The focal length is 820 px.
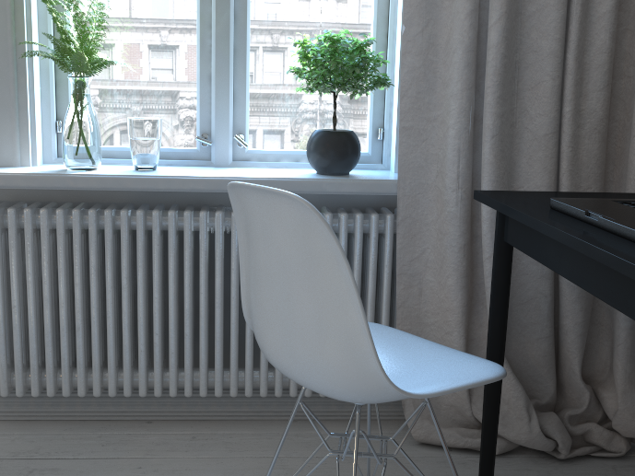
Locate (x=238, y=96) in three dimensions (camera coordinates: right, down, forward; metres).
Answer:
(-0.24, -0.42, 2.44)

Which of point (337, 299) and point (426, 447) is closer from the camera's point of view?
point (337, 299)

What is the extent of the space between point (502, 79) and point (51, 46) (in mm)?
1271

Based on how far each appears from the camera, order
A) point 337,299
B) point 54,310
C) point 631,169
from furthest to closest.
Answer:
1. point 54,310
2. point 631,169
3. point 337,299

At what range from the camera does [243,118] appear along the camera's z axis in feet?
8.04

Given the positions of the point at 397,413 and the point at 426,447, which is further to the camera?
the point at 397,413

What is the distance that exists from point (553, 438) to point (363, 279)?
27.2 inches

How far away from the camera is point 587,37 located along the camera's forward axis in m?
2.15

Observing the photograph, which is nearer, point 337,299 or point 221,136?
point 337,299

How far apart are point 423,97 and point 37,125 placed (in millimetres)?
1092

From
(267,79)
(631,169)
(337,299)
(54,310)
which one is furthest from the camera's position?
(267,79)

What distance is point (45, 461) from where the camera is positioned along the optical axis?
2149 millimetres

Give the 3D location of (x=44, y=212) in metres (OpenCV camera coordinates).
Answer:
(-0.74, -0.07, 2.21)

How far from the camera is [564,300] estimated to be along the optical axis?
221cm

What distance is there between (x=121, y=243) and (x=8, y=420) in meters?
0.66

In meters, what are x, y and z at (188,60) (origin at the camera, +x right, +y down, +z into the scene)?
(-0.38, -0.53, 2.43)

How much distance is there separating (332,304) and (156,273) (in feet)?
3.16

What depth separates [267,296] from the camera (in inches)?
61.0

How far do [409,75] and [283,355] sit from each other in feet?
3.10

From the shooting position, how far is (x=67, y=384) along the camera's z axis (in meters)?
2.30

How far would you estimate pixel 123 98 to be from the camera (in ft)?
7.99

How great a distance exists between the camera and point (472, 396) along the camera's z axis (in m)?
2.29

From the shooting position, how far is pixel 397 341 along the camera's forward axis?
185 centimetres
